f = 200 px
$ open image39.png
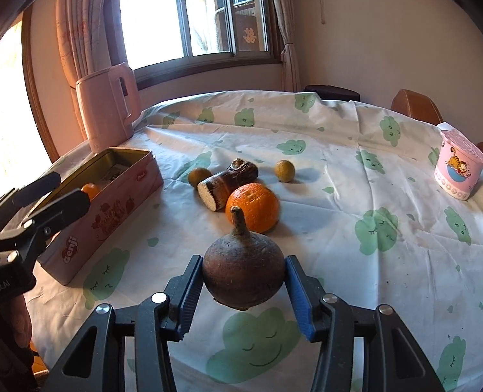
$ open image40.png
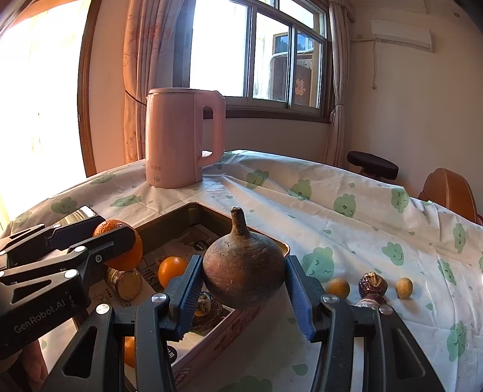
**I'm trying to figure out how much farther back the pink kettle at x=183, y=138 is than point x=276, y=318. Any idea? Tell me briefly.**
About 22.6 cm.

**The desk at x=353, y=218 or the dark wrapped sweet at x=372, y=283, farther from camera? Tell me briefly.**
It's the desk.

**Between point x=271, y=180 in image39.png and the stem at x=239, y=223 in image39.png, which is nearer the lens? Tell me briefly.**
The stem at x=239, y=223 in image39.png is the nearer one.

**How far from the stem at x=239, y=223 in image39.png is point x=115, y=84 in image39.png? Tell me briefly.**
approx 49.8 cm

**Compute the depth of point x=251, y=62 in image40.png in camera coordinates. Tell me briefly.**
Close to 126.0 cm.

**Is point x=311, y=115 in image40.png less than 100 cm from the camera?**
no

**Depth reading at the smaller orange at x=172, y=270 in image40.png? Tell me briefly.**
Roughly 16.9 cm from the viewpoint.

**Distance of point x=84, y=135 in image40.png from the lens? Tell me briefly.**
It's roughly 74.5 cm from the lens.

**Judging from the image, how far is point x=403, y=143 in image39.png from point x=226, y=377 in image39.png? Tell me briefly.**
That's roughly 41.0 cm.

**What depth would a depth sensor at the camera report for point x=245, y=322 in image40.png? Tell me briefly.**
I'd estimate 14.0 cm.

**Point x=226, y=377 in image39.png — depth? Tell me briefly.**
Around 8.1 cm.

